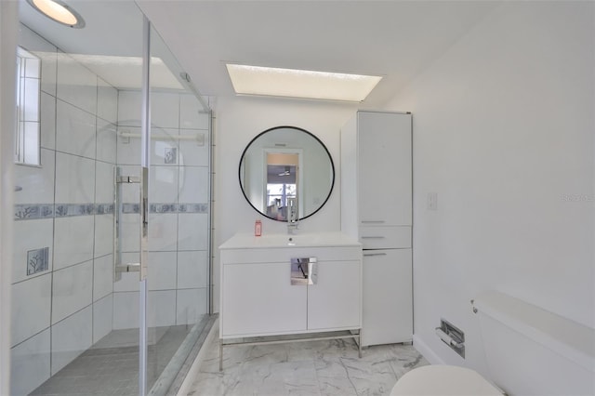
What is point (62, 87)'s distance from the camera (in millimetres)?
1248

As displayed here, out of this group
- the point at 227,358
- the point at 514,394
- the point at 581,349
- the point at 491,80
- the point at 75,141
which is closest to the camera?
the point at 581,349

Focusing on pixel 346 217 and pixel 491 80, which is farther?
pixel 346 217

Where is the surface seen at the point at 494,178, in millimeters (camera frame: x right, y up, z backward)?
(966, 94, -1104)

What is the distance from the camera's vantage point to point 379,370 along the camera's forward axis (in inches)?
58.2

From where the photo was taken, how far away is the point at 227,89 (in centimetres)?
190

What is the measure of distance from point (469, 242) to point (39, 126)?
2337mm

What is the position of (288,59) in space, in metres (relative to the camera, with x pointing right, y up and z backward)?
(-0.06, 0.93, -1.51)

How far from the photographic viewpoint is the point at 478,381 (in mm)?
837

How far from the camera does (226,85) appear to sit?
5.97 ft

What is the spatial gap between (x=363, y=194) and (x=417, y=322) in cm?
102

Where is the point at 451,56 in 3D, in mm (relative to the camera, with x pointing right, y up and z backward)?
(936, 863, -1368)

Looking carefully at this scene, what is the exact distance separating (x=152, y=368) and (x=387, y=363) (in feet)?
4.76

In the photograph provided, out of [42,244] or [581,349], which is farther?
[42,244]

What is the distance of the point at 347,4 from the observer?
107 centimetres

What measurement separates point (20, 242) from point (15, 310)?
1.10 ft

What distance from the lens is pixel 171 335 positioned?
4.90 feet

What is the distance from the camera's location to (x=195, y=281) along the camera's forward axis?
183 cm

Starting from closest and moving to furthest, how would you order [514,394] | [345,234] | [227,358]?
[514,394]
[227,358]
[345,234]

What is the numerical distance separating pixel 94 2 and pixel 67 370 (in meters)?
1.93

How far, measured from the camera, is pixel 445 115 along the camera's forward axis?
141cm

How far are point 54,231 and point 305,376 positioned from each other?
1682 millimetres

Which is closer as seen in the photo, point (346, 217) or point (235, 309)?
point (235, 309)
